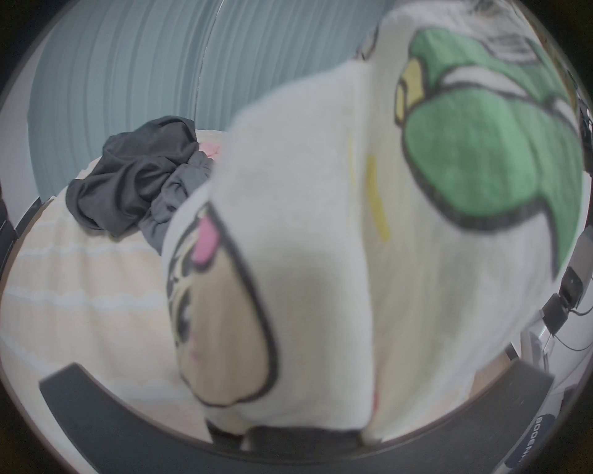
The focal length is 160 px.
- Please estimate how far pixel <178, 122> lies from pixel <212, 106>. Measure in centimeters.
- Roughly 114 centimeters
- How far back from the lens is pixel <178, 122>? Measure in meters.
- Roughly 0.21 meters
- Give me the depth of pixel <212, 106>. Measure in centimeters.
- Roughly 92 centimeters
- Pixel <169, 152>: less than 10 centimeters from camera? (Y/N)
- N
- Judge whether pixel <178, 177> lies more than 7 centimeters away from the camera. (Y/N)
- Y
